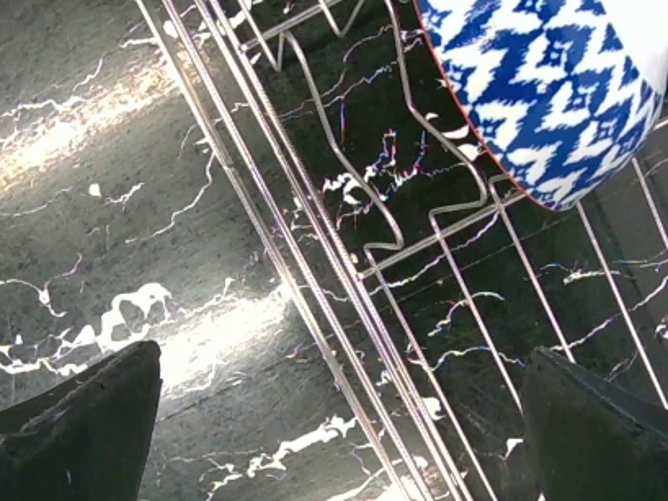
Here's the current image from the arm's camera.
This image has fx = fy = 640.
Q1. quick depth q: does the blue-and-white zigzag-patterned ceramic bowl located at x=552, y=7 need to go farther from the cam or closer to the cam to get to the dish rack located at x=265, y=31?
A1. farther

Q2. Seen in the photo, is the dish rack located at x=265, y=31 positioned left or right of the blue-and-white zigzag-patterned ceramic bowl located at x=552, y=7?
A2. left

